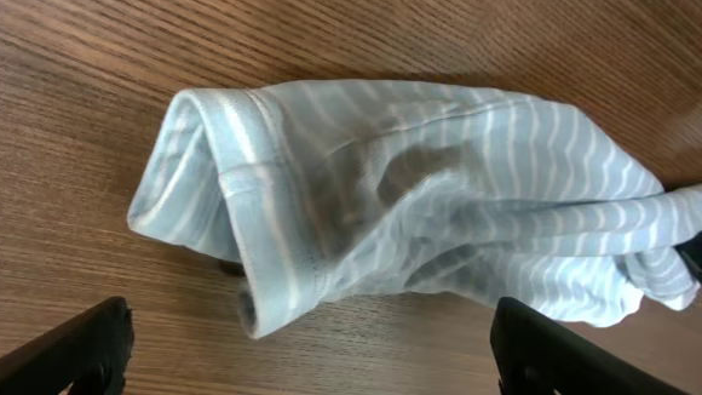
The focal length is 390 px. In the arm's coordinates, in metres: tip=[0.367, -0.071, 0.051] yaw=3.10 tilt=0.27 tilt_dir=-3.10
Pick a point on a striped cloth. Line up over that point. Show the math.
Striped cloth: pixel (367, 187)
Spot straight below the gripper: (283, 235)
Error right in the picture ~ 0.032 m
Error up in the picture ~ 0.009 m
Picture right, in the arm's axes = (cos(yaw), sin(yaw)) = (cos(3.10), sin(3.10)) = (-0.999, 0.042)
Picture up, in the arm's axes = (-sin(yaw), cos(yaw)) = (-0.042, -0.999)
Move = error right * picture right + error up * picture up = 0.032 * (-0.999, 0.042) + 0.009 * (-0.042, -0.999) = (-0.032, -0.008) m
Goal = tip + move = (0.367, -0.071) + (-0.032, -0.008) = (0.335, -0.079) m
Distance to move = sqrt((-0.032)**2 + (-0.008)**2) = 0.033 m
Lined up to begin with (within 0.02 m)? 0.033 >= 0.02, so no
